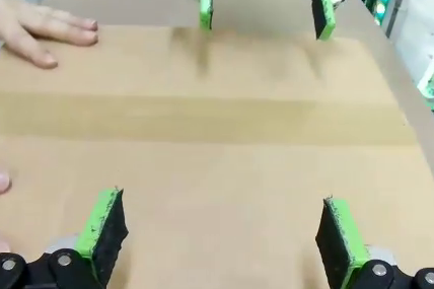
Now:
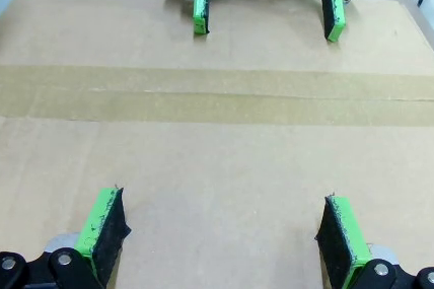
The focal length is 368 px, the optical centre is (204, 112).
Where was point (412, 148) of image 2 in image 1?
[355, 170]
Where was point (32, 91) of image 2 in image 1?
[30, 117]
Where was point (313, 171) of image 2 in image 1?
[264, 189]
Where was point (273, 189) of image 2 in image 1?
[229, 202]
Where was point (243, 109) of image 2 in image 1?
[208, 136]
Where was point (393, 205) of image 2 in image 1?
hidden
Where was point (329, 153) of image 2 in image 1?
[279, 174]
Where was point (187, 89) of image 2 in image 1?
[161, 119]
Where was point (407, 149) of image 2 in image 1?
[350, 171]
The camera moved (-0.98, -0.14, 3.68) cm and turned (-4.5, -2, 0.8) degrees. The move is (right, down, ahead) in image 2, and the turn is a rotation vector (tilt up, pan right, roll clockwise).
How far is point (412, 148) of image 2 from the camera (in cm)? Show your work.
Match in image 1: (355, 170)
Lens distortion: too large to triangulate
Depth by eye ~ 17.5 cm
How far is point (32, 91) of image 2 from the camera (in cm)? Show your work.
Match in image 1: (30, 117)
Lens distortion: too large to triangulate
Depth by eye ~ 20.5 cm
